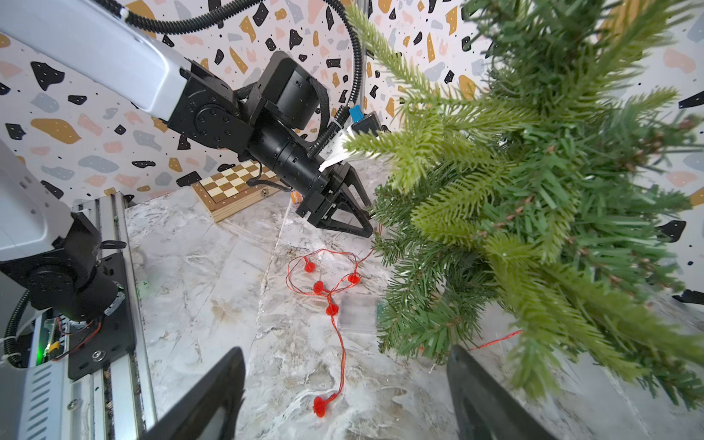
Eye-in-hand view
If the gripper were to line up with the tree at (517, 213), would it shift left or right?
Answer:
With the gripper as reference, the tree at (517, 213) sits to the right.
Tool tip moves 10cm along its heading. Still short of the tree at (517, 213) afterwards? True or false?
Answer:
False.
